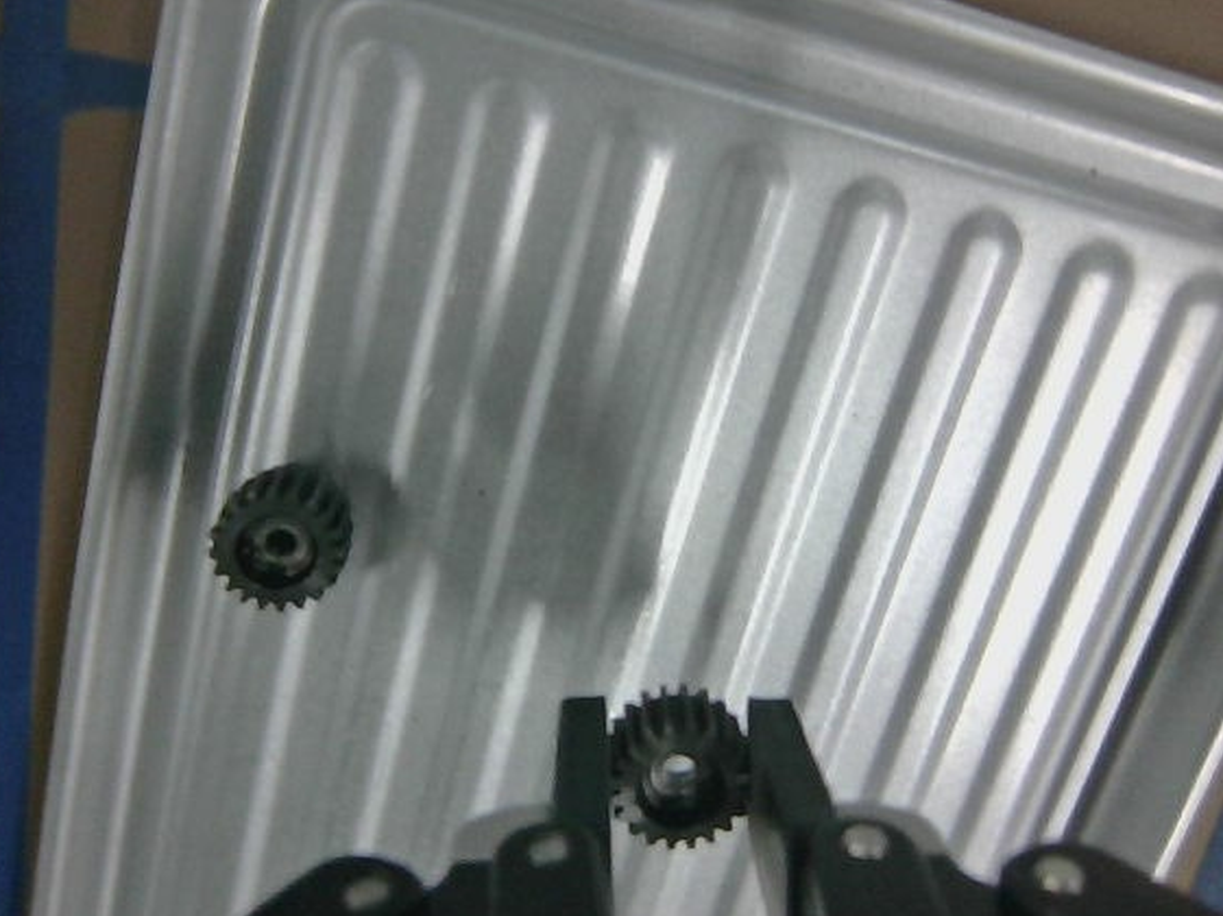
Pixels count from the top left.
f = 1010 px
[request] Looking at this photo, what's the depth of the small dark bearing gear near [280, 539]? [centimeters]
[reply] ~16.5cm.
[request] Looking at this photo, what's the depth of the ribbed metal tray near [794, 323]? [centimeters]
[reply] ~17.0cm.
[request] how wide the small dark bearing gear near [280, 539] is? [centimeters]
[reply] ~2.2cm.
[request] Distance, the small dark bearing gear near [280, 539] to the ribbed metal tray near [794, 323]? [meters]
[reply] ~0.093m.
